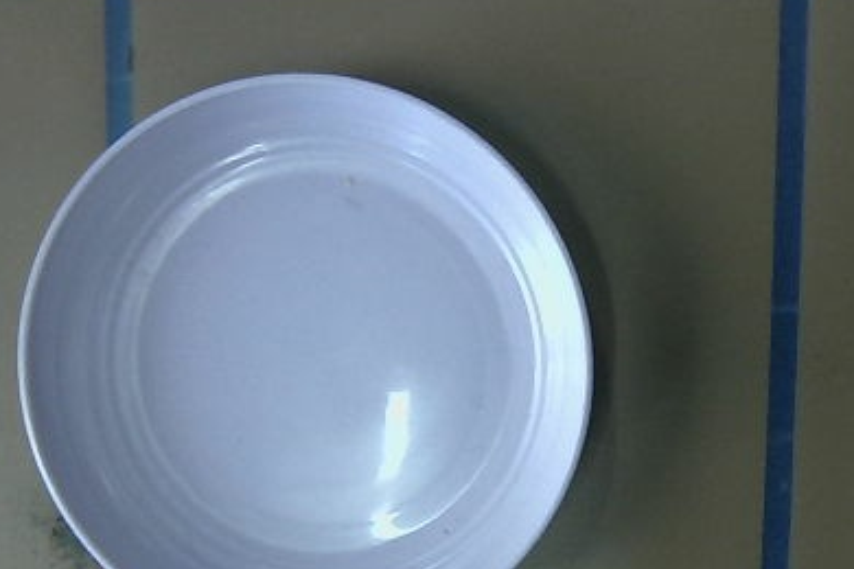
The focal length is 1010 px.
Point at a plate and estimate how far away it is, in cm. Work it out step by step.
Location: (305, 335)
Endpoints: (18, 364), (590, 364)
Apparent span = 590 - 18 = 572 px
Real span ~ 20.0 cm
Depth = focal length * real span / apparent span = 1010 * 20.0 / 572 = 35.3 cm
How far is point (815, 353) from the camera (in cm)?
36.3
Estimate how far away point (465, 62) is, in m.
0.36
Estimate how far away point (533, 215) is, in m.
0.34
